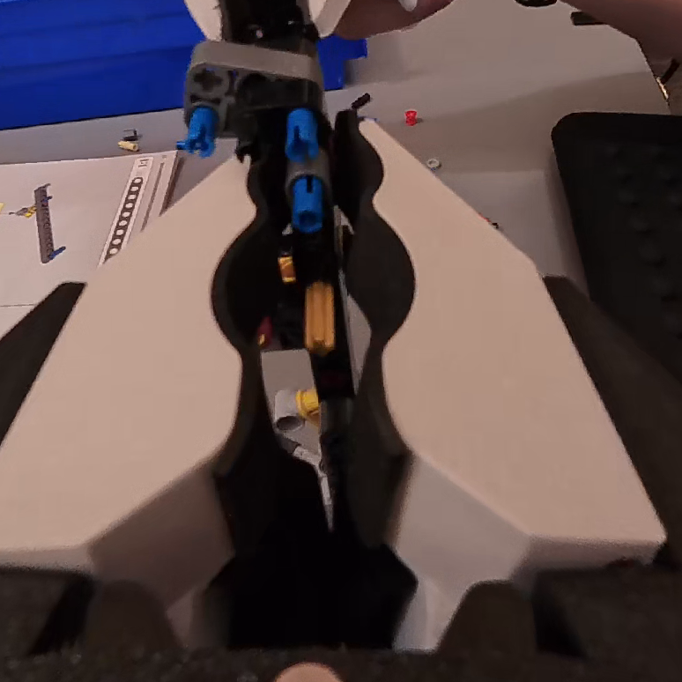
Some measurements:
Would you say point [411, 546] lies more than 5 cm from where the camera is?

yes

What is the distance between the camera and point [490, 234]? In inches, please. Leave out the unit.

4.1

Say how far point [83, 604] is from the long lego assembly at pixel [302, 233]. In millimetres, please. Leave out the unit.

66

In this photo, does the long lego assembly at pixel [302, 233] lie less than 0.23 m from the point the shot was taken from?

yes

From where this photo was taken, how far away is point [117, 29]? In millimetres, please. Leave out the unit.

437

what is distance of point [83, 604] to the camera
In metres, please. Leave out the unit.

0.065

